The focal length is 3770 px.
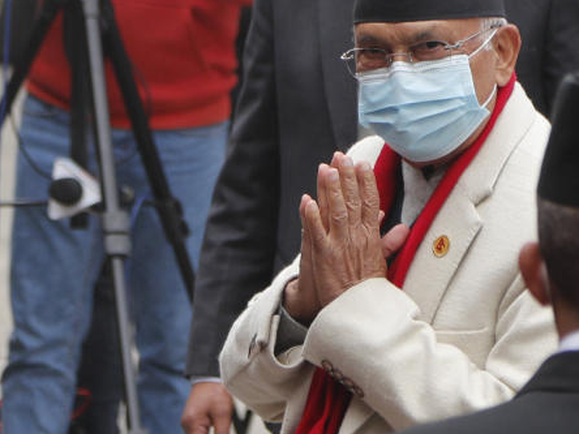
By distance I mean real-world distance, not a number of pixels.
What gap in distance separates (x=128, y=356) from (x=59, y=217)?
46cm

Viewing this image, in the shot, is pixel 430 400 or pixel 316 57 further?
pixel 316 57

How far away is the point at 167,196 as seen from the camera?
8.42 metres

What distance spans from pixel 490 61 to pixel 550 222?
1.92 metres

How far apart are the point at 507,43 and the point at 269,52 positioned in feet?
4.64

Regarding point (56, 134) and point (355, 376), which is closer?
point (355, 376)

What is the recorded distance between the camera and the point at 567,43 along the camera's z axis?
680 cm

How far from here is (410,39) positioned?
5.62 metres

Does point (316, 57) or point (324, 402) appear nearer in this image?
point (324, 402)

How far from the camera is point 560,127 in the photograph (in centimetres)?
385

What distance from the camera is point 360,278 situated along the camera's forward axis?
5.17 meters

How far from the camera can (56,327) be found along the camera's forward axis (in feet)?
29.4

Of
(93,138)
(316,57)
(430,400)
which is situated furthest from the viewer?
(93,138)

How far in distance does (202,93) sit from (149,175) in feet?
2.24

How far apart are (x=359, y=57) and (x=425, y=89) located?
0.31m

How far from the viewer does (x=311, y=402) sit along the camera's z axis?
17.8 feet

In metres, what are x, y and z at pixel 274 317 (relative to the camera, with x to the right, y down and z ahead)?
(-0.02, 0.15, 5.44)

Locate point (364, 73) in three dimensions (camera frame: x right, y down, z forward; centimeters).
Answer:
(11, -22, 573)

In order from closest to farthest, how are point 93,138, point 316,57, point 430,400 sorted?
point 430,400
point 316,57
point 93,138

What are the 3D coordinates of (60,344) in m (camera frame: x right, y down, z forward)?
(-0.54, 0.30, 8.97)

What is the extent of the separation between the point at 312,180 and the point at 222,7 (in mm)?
2086

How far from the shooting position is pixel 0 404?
31.9 feet

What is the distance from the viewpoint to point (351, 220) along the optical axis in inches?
203
